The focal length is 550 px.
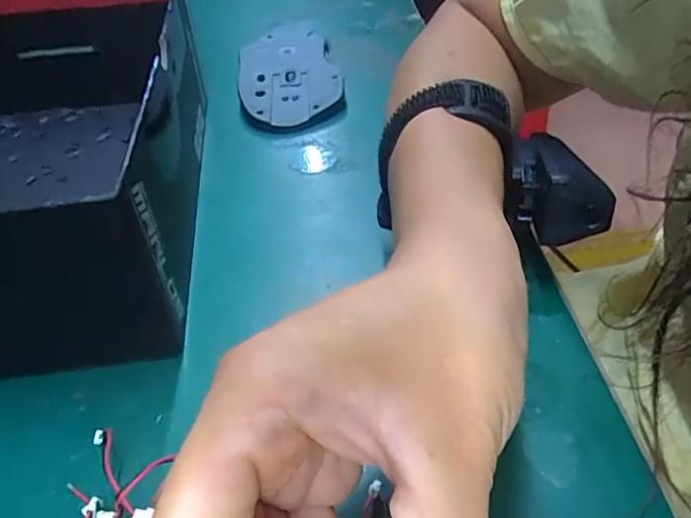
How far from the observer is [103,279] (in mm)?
221

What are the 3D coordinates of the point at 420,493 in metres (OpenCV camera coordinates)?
(0.015, 0.049, 0.114)

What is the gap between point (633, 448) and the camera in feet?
0.661

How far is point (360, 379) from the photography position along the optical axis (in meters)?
0.123

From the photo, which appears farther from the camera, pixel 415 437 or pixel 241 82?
pixel 241 82

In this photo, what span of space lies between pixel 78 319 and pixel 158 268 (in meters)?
0.042

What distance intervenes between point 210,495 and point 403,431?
0.042 m

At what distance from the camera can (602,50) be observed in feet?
0.781

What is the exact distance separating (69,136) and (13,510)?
255 millimetres

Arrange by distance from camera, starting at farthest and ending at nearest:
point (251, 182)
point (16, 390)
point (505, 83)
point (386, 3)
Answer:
point (386, 3), point (251, 182), point (505, 83), point (16, 390)

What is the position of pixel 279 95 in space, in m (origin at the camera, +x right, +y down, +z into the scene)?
(-0.047, -0.116, 0.389)

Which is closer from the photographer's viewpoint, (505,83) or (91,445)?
(91,445)

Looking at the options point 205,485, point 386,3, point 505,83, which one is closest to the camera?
point 205,485

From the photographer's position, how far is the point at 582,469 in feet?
0.642

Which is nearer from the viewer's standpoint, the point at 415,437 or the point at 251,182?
the point at 415,437

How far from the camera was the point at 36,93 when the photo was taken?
1.287 ft

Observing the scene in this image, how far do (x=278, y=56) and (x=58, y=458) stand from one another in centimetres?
31.8

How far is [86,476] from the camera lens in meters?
0.206

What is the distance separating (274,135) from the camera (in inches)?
14.39

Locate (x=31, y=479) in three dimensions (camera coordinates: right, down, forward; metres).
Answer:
(-0.119, 0.083, 0.208)

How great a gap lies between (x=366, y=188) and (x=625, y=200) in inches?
7.30

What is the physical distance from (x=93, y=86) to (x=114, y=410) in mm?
263

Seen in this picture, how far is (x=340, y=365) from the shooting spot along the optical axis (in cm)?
12.2
